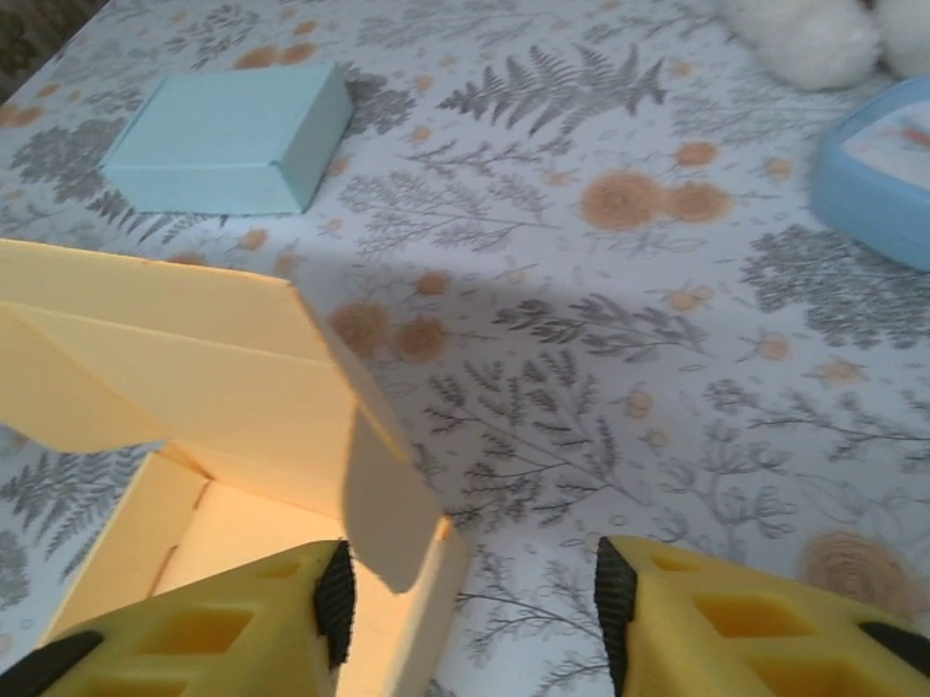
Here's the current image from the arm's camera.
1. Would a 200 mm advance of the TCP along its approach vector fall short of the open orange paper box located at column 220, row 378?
no
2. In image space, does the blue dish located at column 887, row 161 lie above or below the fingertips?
above
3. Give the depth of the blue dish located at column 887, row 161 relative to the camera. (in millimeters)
approximately 265 mm
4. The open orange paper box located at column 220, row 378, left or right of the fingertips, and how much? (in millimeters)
75 mm to the left
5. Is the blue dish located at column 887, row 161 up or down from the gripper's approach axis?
up
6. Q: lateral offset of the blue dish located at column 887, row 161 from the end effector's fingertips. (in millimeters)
198 mm to the right
